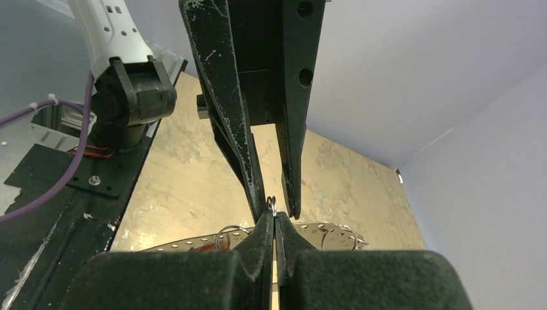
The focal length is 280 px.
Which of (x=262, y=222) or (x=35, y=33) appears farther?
(x=35, y=33)

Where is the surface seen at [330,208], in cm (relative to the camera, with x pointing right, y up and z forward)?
(11.4, -10.9, 61.8)

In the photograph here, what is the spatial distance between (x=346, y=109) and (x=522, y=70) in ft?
1.450

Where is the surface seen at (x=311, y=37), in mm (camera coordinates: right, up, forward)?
(16, 60, 139)

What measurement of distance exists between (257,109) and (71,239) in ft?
0.978

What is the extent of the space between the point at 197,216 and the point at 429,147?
2.456 feet

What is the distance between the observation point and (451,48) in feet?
2.127

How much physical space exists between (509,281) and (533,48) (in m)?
0.537

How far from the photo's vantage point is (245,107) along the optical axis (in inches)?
5.93

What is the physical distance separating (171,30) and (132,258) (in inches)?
26.72

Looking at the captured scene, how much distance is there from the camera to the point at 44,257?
30.0cm

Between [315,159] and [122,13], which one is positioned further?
[315,159]

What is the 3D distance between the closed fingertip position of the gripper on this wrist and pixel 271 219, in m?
0.025

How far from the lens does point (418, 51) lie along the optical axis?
653 mm

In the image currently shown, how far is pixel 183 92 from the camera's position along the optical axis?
0.593 metres

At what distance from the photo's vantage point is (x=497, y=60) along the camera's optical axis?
26.57 inches

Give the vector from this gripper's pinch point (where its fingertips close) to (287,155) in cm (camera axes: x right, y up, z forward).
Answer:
(0.7, 2.8, 0.7)

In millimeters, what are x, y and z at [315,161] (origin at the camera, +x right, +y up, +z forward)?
(90, -6, 696)

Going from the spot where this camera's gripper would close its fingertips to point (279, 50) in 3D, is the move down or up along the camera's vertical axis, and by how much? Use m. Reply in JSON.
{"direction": "up", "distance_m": 0.082}

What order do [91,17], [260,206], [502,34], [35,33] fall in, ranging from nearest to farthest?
[260,206]
[91,17]
[35,33]
[502,34]

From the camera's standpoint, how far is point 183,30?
0.608 m

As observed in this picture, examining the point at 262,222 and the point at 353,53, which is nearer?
the point at 262,222

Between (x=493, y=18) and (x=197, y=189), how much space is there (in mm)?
714

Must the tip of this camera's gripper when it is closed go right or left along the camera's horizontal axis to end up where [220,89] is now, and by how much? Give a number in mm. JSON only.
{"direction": "left", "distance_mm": 28}

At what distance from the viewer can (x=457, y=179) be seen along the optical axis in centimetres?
75.8

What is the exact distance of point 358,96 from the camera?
2.417ft

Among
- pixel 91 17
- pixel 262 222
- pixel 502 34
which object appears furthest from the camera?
pixel 502 34
